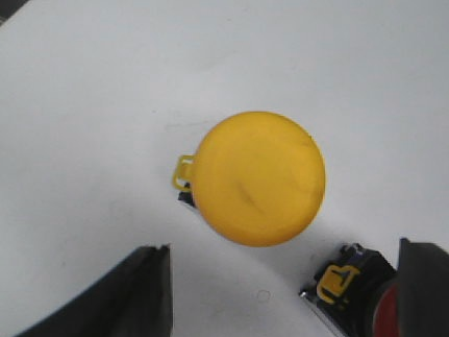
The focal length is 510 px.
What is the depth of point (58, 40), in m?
0.21
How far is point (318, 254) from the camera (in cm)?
22.0
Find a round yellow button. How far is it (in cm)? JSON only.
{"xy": [258, 169], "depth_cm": 14.4}
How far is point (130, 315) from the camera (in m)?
0.09
